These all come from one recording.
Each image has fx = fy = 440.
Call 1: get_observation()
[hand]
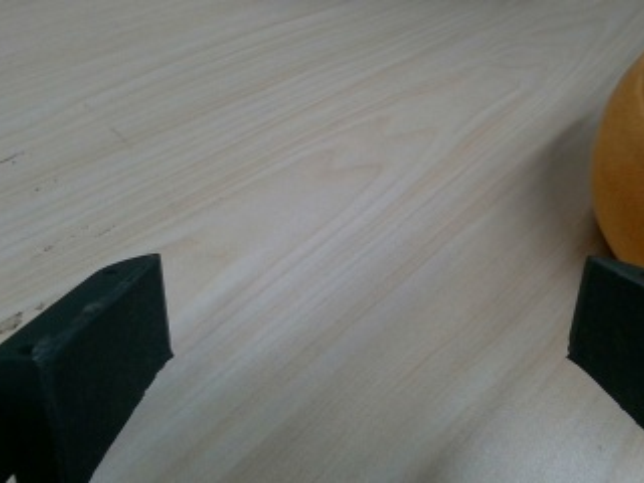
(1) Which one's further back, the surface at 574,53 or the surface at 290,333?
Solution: the surface at 574,53
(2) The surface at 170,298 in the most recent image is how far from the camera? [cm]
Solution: 15.3 cm
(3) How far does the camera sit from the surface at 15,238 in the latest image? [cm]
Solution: 16.7 cm
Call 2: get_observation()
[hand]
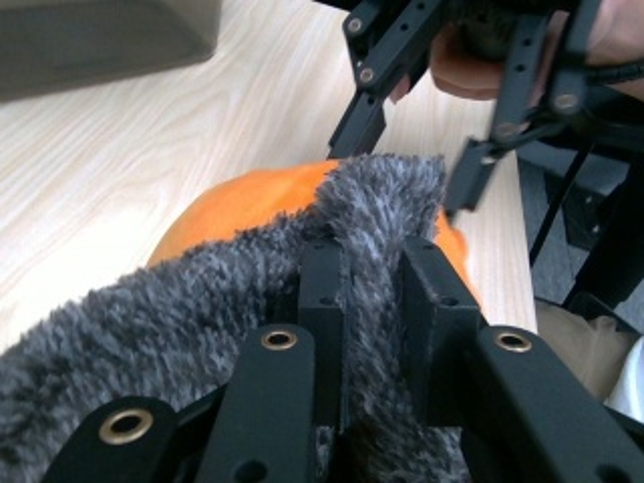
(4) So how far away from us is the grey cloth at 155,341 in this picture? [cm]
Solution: 9.3 cm
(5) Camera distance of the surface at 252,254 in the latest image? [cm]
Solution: 9.8 cm
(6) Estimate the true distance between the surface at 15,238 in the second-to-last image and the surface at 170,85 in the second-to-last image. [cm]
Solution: 11.0 cm
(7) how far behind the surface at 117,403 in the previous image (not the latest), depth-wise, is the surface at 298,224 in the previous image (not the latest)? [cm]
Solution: 10.3 cm
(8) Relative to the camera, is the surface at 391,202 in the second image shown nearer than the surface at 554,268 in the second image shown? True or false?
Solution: true
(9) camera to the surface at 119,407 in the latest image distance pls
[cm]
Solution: 6.1 cm
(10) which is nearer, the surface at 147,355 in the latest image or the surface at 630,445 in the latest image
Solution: the surface at 630,445 in the latest image
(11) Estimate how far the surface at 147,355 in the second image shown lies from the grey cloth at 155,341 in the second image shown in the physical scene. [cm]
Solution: 0.3 cm
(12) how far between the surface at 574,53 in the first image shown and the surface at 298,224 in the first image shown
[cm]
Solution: 22.6 cm
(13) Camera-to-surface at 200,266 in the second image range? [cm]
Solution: 9.6 cm
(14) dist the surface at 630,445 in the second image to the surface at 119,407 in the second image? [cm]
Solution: 6.4 cm
